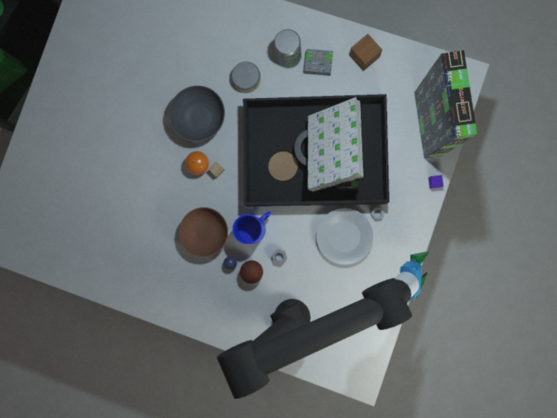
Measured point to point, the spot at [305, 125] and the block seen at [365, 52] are 0.26 metres apart.
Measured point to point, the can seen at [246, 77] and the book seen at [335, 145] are 0.35 metres apart.
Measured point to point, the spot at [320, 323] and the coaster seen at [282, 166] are 0.56 metres apart.
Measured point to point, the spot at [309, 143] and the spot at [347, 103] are 0.14 metres apart.
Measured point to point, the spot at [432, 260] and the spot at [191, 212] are 1.09 metres apart.
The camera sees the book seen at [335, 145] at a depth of 1.31 metres.
